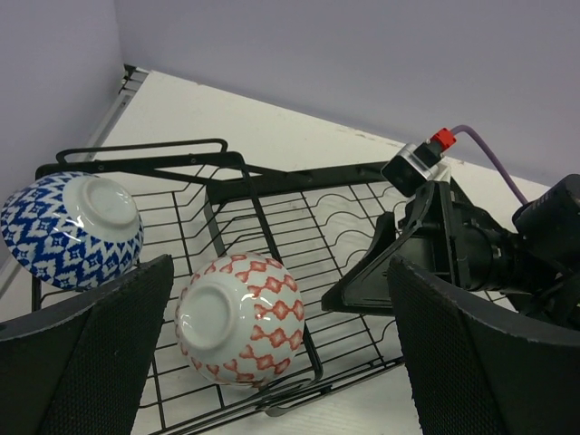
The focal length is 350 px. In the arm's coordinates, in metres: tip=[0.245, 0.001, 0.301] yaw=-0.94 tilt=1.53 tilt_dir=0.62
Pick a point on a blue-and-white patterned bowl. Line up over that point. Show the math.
Blue-and-white patterned bowl: pixel (71, 227)
Spot straight below the gripper: (231, 379)
Error right in the picture: about -0.138 m
Error up in the picture: about 0.094 m
Picture right, in the arm's axes = (cos(yaw), sin(yaw)) = (cos(-0.94), sin(-0.94)) = (0.590, -0.808)
Picture up, in the arm's axes = (-sin(yaw), cos(yaw)) = (0.808, 0.590)
Move = error right * picture right + error up * picture up = -0.138 * (0.590, -0.808) + 0.094 * (0.808, 0.590) = (-0.005, 0.167) m
New position = tip + move = (0.245, 0.001) + (-0.005, 0.167) = (0.240, 0.168) m
Distance to move = sqrt((-0.005)^2 + 0.167^2) = 0.167 m
Lined up already (within 0.02 m)? 0.167 >= 0.02, so no
